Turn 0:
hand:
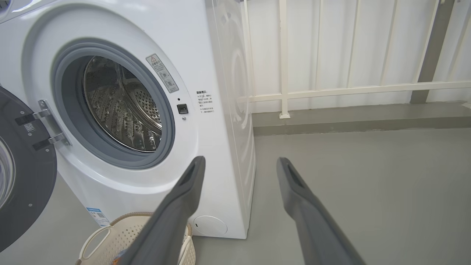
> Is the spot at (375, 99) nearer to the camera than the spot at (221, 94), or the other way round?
spot at (221, 94)
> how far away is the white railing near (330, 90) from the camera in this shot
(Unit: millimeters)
1053
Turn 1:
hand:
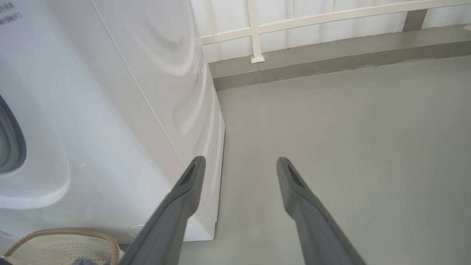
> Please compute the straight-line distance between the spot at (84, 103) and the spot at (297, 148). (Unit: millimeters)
529
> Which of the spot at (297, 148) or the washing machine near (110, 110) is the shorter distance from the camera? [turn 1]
washing machine near (110, 110)
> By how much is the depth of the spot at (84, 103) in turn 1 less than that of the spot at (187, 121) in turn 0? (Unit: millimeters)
247
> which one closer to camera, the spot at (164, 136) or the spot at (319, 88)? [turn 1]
spot at (164, 136)
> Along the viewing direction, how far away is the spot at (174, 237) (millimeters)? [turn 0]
63
